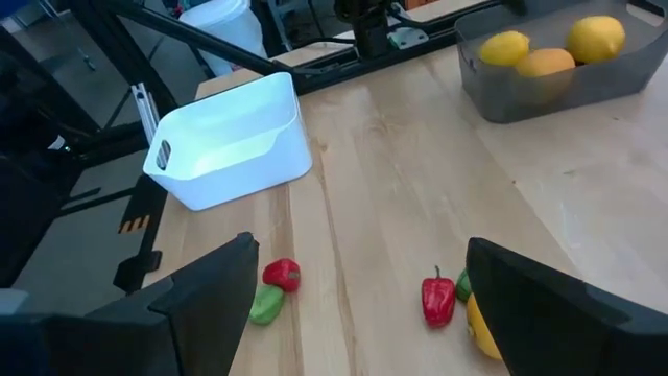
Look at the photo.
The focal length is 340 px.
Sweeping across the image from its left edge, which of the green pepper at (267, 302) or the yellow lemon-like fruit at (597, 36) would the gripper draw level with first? The green pepper.
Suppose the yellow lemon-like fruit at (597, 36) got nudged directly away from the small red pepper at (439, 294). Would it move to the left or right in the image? Right.
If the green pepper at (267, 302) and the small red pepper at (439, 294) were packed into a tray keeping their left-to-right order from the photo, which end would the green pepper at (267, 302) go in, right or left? Left.
